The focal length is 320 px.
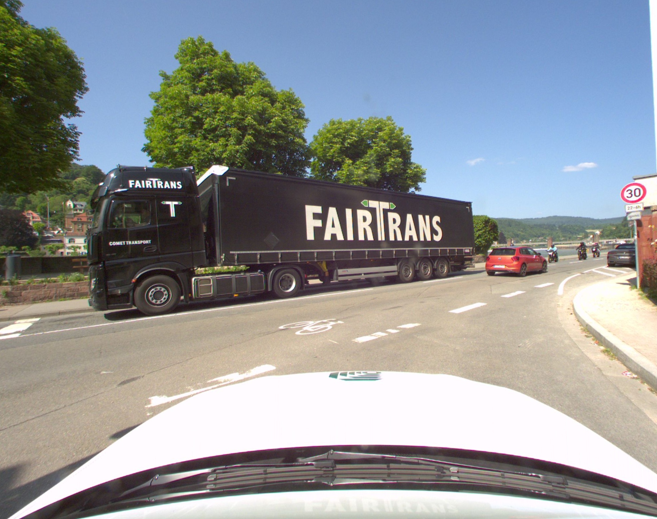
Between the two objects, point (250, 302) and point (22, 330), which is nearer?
point (22, 330)

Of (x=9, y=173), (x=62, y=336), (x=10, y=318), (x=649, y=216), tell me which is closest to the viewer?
(x=62, y=336)

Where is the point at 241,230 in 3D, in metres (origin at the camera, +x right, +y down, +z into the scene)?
(-2.58, -0.86, 9.87)

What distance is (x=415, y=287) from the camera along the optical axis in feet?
39.4

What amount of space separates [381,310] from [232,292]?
4560 mm

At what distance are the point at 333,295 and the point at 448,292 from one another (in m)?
3.81

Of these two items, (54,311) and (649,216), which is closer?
(649,216)

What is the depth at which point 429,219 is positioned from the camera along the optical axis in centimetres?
1502

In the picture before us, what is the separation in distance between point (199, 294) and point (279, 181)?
168 inches

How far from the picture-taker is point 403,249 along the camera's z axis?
13893 millimetres

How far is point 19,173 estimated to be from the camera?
1635 cm

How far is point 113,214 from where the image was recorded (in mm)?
8185

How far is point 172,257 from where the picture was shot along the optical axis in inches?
347

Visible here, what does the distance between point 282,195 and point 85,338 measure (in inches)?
250

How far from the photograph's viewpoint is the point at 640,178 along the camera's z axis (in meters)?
8.89

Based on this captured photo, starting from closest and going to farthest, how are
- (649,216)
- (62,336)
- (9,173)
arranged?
(62,336) < (649,216) < (9,173)

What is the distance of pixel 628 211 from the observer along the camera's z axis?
869 centimetres

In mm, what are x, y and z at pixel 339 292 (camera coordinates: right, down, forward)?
(427, 1154, 11380)

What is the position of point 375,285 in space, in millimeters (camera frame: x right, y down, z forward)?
(2008, 1083, 13509)

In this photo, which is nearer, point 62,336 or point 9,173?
point 62,336

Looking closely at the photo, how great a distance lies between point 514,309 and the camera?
7.39 m

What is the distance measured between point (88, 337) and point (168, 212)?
379 cm

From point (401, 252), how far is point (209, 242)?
25.4 ft
